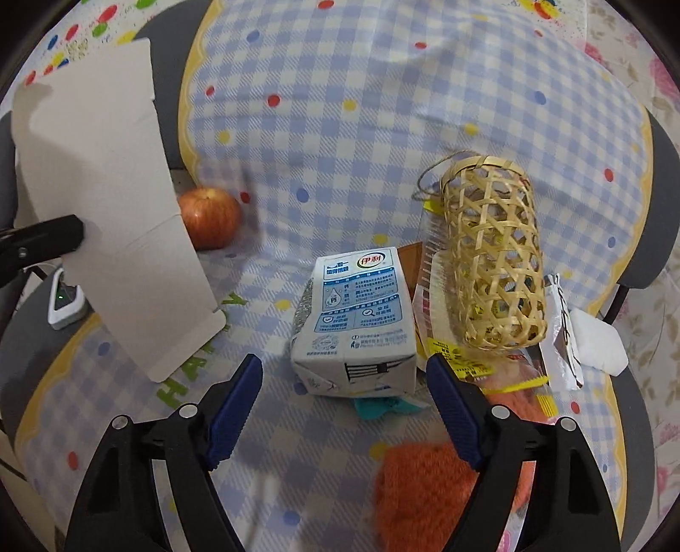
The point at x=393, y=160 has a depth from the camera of 0.209m.
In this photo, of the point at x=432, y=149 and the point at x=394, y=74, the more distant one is the point at x=432, y=149.
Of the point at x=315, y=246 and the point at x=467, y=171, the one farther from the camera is the point at x=315, y=246.
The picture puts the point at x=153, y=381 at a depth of 0.141m.
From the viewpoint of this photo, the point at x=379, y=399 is 0.148m away.
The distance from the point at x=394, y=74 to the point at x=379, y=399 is 0.243m.
